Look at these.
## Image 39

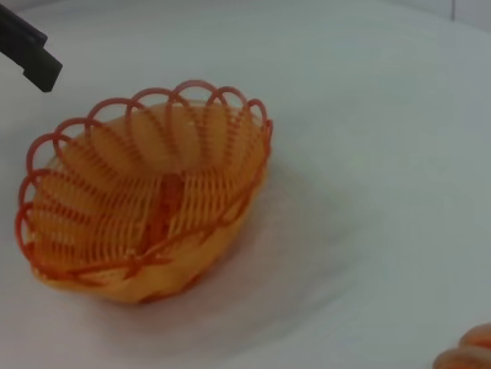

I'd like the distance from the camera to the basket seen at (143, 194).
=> 43.6 cm
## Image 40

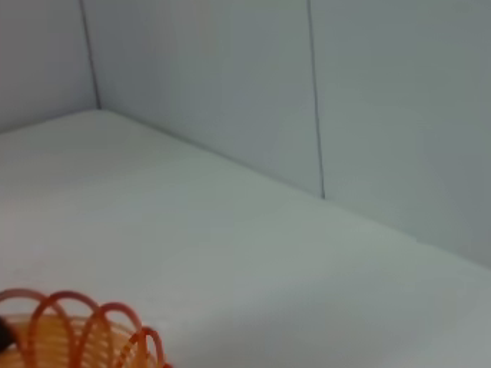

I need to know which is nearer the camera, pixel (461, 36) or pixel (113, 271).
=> Pixel (461, 36)
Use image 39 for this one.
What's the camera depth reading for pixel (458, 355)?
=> 25.9 cm
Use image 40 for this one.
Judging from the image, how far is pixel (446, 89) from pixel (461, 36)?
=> 3.9 cm
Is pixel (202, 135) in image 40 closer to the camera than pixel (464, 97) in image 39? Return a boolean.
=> False
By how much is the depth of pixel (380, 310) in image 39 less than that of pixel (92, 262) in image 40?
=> 29.1 cm
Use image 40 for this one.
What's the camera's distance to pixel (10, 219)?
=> 71.7 cm
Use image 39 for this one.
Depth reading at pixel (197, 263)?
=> 35.4 cm
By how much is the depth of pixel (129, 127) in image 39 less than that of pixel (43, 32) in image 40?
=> 45.2 cm
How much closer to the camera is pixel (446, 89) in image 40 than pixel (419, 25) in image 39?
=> 10.1 cm
